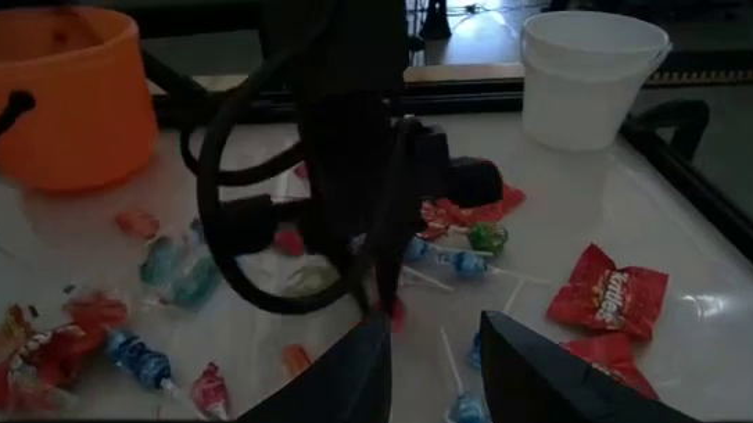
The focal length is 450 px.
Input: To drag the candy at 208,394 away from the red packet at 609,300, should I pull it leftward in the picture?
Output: Yes
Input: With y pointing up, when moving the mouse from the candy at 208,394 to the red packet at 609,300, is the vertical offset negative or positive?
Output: Positive
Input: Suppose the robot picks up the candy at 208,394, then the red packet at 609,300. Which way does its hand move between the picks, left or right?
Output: Right
